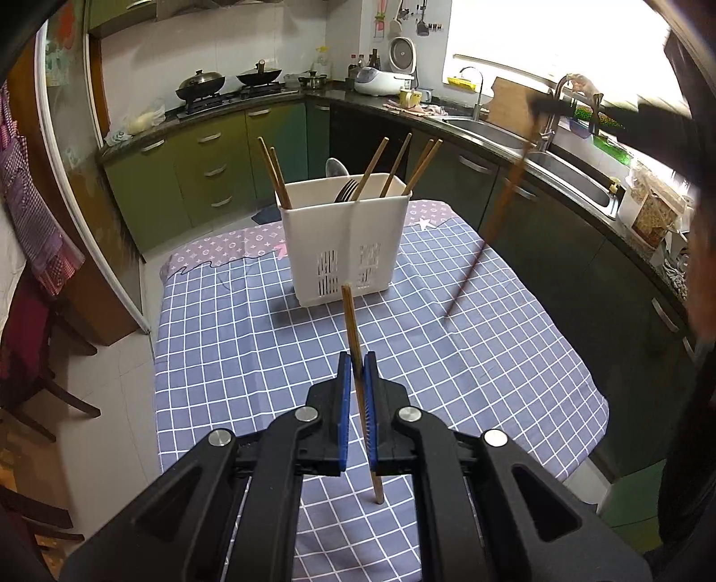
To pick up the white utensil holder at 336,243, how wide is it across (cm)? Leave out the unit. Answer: 13.7
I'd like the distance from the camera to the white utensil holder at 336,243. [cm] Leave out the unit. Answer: 30.6
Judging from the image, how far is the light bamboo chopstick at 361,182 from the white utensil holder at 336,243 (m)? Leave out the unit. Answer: 0.074
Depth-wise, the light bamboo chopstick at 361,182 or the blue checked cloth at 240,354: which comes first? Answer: light bamboo chopstick
